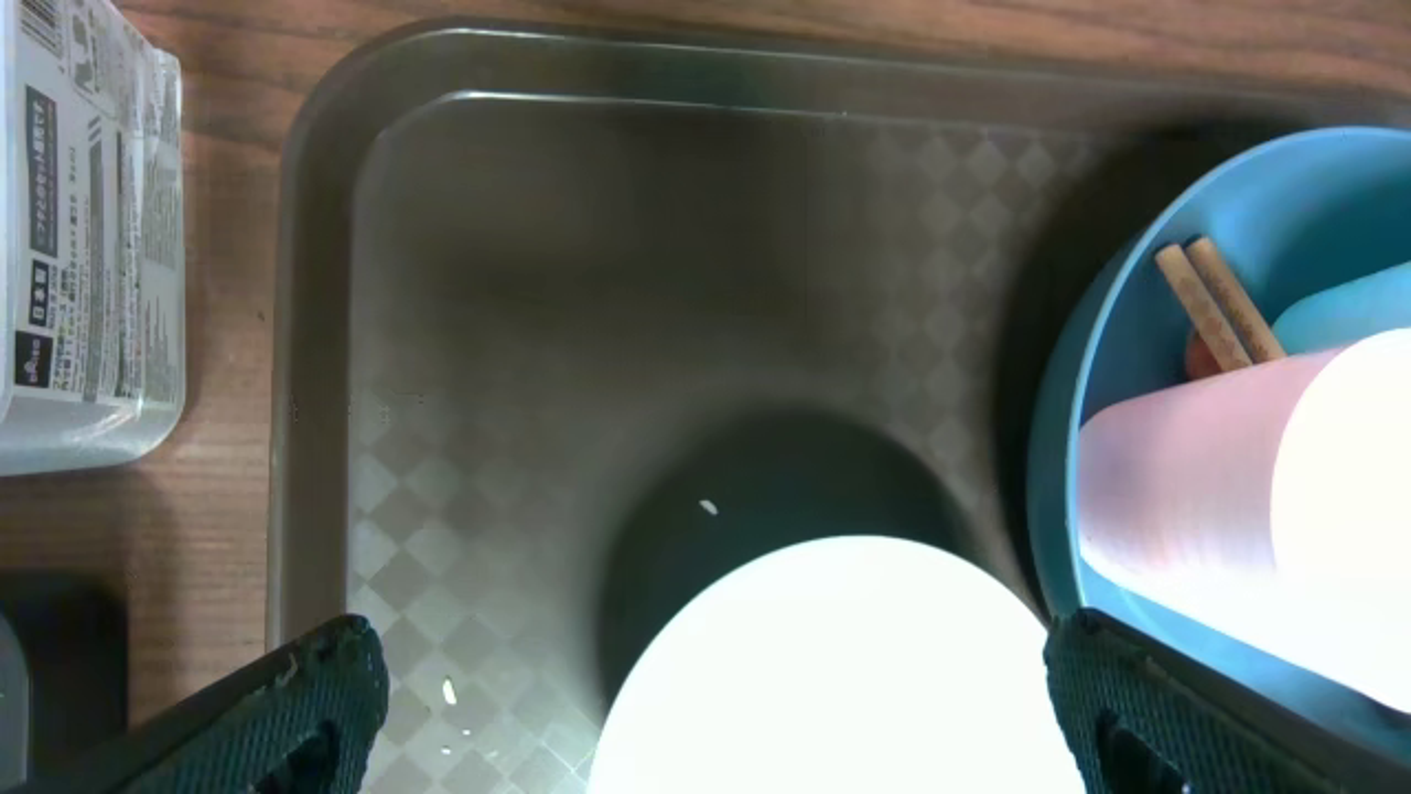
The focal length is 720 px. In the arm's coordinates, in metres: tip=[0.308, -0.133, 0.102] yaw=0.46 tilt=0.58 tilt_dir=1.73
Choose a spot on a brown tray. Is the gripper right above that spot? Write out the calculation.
Brown tray: at (688, 272)
Going straight down, the gripper lands at: (632, 555)
Offset right in the picture ≈ 0.014 m
Offset up in the picture ≈ 0.081 m
Picture right, in the arm's axes = (cos(yaw), sin(yaw)) = (cos(0.46), sin(0.46)) = (0.896, 0.444)
Picture up, in the arm's axes = (-sin(yaw), cos(yaw)) = (-0.444, 0.896)
Move = offset right × picture right + offset up × picture up = 0.014 × (0.896, 0.444) + 0.081 × (-0.444, 0.896) = (-0.023, 0.079) m
New position = tip + move = (0.308, -0.133) + (-0.023, 0.079) = (0.285, -0.054) m
Length of the move = √((-0.023)² + 0.079²) = 0.082 m
Lined up (within 0.02 m)? 0.082 ≥ 0.02, so no
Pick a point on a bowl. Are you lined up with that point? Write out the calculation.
Bowl: at (1301, 208)
Going straight down, the gripper lands at: (632, 555)
Offset right in the picture ≈ 0.200 m
Offset up in the picture ≈ 0.105 m
Picture right, in the arm's axes = (cos(yaw), sin(yaw)) = (cos(0.46), sin(0.46)) = (0.896, 0.444)
Picture up, in the arm's axes = (-sin(yaw), cos(yaw)) = (-0.444, 0.896)
Move = offset right × picture right + offset up × picture up = 0.200 × (0.896, 0.444) + 0.105 × (-0.444, 0.896) = (0.133, 0.183) m
New position = tip + move = (0.308, -0.133) + (0.133, 0.183) = (0.441, 0.050) m
Length of the move = √(0.133² + 0.183²) = 0.226 m
Lined up (within 0.02 m)? 0.226 ≥ 0.02, so no
